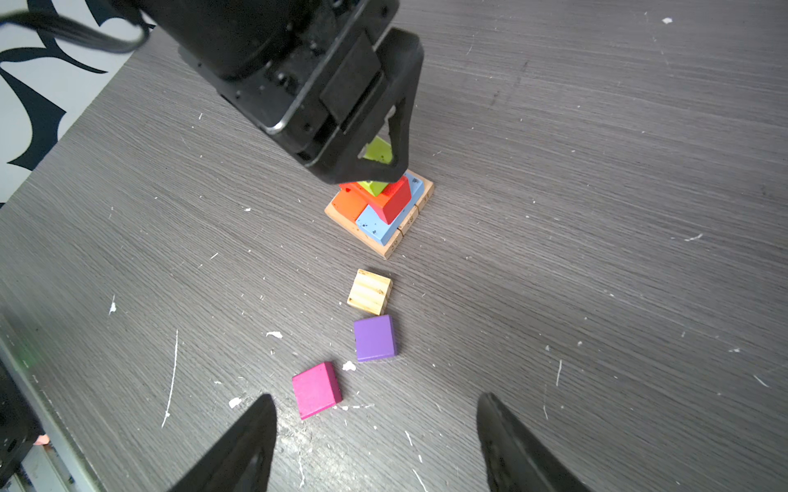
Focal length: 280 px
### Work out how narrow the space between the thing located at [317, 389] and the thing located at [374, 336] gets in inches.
~1 inch.

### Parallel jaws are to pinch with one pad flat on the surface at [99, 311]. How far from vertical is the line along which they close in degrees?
~0 deg.

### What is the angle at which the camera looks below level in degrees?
~67 deg.

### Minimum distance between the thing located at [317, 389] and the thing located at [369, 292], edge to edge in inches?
~2 inches.

